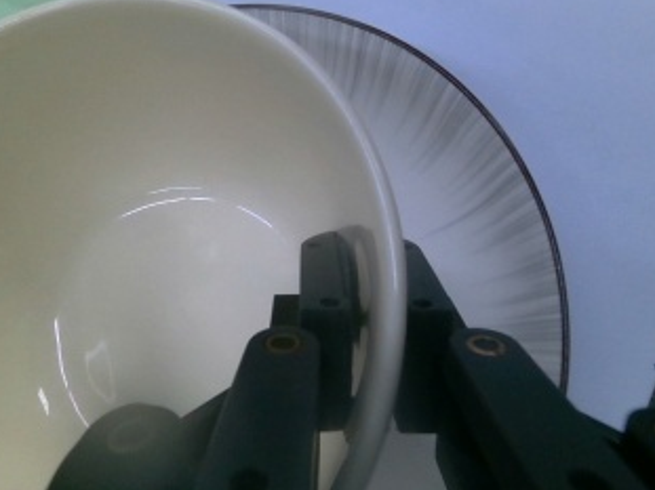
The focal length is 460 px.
Query: Depth check: which is nearer the camera, the surface at (3,259) or the surface at (289,137)?
Result: I'd say the surface at (289,137).
Query: the depth at the surface at (405,184)?
Result: That's 14.1 centimetres.
Query: How far back from the lens is the surface at (228,192)?
Result: 15.4 centimetres or so.
Query: what depth is the surface at (495,463) at
Result: It's 5.5 centimetres away.
Query: I'm wondering how far the surface at (190,289) is from the surface at (405,184).
Result: 7.6 centimetres or so.
Query: Estimate how far from the lens the surface at (552,299) is.
Result: About 11.5 centimetres.
